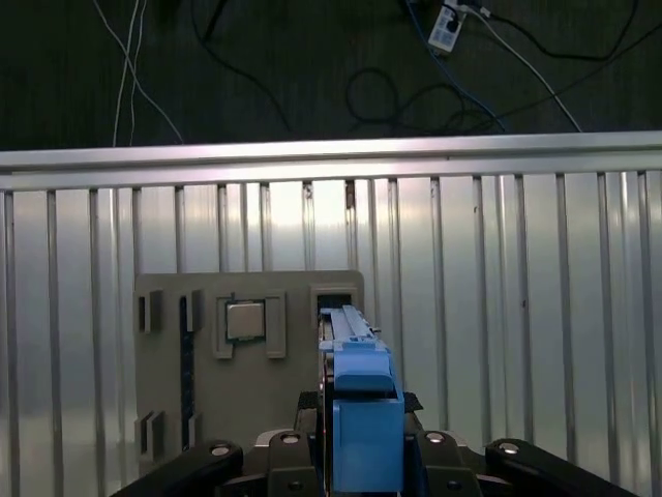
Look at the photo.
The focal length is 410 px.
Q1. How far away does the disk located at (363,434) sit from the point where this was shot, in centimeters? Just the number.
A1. 12.0

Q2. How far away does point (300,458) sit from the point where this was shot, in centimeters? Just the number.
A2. 10.0

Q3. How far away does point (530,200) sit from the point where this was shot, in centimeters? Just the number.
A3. 38.7

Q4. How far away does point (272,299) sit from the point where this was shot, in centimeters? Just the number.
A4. 36.6

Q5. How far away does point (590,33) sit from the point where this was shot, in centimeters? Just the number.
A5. 124.5

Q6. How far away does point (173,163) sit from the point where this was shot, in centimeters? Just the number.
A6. 38.2

